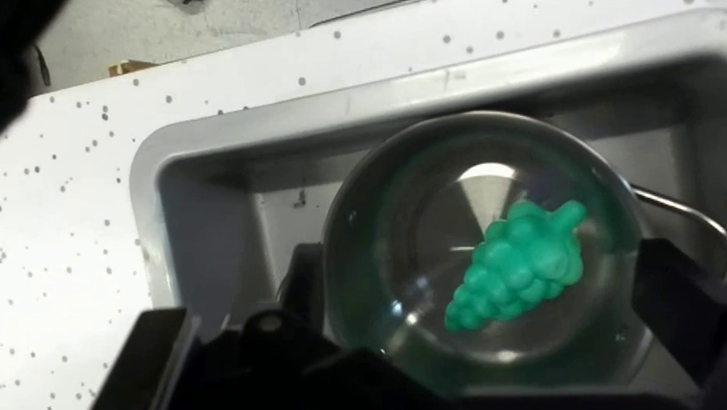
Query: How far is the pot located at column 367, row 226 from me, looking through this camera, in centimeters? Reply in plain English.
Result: From where the picture was taken, the pot located at column 367, row 226 is about 26.1 centimeters away.
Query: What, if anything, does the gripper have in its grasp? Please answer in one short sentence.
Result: The gripper doesn't appear to be holding anything.
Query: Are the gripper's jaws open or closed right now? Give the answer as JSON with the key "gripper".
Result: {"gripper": "open"}
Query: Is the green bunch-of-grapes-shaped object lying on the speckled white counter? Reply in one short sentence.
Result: No, it is inside the round metal pot in the sink.
